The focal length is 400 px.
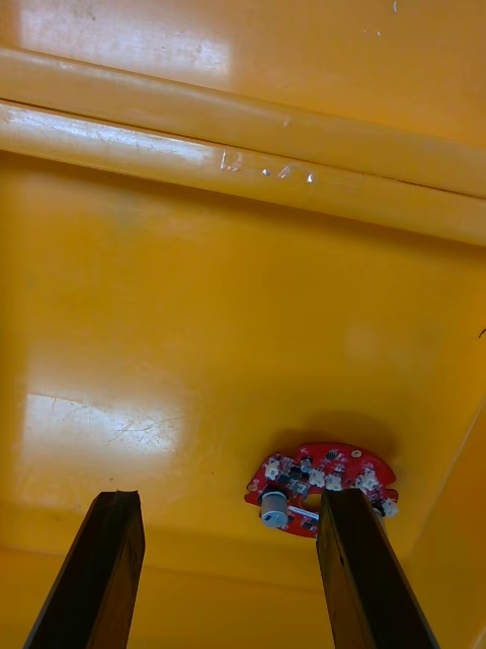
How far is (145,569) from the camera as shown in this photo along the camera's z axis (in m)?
0.286

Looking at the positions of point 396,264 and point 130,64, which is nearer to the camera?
point 130,64

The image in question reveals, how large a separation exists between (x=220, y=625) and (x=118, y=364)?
0.198 metres

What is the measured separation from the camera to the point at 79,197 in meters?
0.197

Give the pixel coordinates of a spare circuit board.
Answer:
[319,488]

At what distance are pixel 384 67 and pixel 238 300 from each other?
0.420 ft

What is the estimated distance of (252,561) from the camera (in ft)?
0.930

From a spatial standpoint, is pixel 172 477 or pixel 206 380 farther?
pixel 172 477

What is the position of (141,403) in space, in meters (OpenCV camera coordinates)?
(-0.055, 0.053, 0.238)

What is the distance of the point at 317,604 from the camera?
290 mm

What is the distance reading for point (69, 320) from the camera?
22.0 centimetres

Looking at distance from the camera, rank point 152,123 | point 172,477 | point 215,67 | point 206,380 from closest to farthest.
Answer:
point 152,123
point 215,67
point 206,380
point 172,477

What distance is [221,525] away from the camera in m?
0.272

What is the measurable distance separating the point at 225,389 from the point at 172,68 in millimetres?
167

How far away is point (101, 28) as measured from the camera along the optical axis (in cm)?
17.3

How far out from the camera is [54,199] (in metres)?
0.197

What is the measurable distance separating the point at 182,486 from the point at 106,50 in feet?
0.808

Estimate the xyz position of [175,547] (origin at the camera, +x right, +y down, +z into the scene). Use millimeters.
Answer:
(-41, 164, 280)
